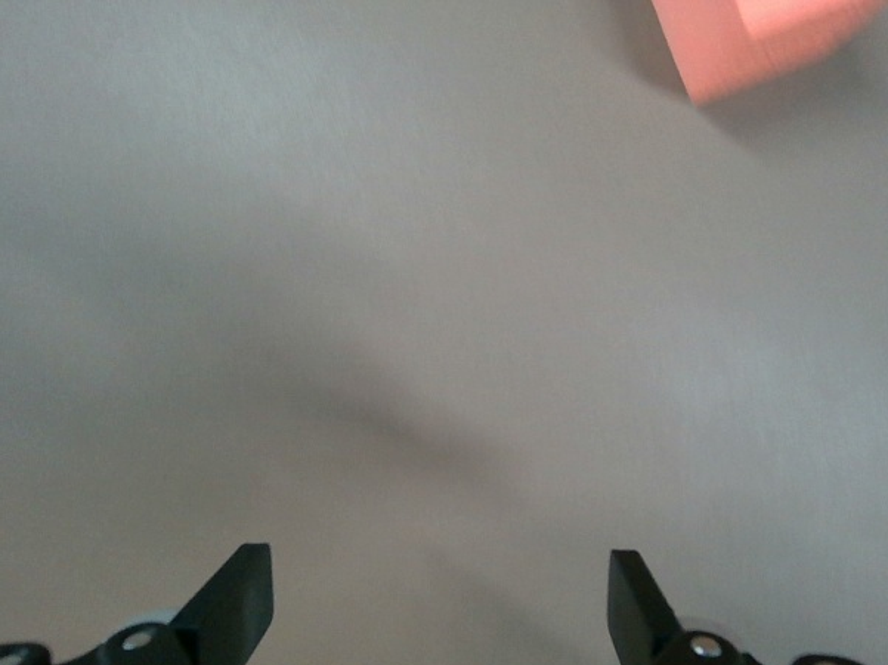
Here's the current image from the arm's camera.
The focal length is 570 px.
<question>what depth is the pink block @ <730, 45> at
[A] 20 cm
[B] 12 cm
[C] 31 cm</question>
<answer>[A]</answer>
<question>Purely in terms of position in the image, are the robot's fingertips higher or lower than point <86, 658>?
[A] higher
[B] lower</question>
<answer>[A]</answer>
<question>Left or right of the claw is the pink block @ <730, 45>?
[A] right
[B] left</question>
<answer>[A]</answer>
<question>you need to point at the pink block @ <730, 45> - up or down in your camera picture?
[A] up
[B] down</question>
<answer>[A]</answer>
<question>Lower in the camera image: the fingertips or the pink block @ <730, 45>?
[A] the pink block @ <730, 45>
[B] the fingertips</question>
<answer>[B]</answer>
